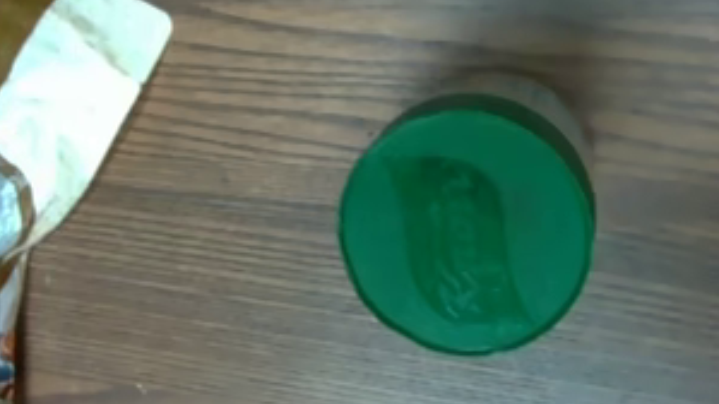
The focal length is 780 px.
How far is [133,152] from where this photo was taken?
0.312 m

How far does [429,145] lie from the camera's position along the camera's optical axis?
19.1 cm

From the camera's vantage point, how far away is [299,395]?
321 millimetres

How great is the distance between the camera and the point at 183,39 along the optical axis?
11.56 inches

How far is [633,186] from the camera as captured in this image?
0.263m

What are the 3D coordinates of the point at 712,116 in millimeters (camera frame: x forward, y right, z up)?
(250, 117, 28)

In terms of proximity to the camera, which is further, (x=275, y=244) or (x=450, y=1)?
(x=275, y=244)

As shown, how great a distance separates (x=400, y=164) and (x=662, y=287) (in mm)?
128

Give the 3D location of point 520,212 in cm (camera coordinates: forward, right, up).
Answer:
(18.9, 3.9, -0.2)

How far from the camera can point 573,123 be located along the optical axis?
248mm

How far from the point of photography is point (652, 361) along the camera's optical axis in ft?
0.911

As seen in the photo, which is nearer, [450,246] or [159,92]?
[450,246]

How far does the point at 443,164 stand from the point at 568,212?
0.106 ft

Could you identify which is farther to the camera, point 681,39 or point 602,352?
point 602,352

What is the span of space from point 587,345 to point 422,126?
0.135 m

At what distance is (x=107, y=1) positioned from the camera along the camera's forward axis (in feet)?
0.964

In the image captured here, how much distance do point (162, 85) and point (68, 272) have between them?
0.310ft

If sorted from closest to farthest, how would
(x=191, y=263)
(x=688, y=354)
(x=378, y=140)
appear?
(x=378, y=140) → (x=688, y=354) → (x=191, y=263)

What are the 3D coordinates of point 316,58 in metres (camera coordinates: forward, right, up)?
(0.281, -0.015, 0.052)

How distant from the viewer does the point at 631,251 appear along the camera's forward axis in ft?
0.883

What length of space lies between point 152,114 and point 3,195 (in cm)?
6.4

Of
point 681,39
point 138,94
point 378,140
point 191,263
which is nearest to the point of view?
point 378,140

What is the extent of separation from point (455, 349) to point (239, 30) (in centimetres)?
14.8
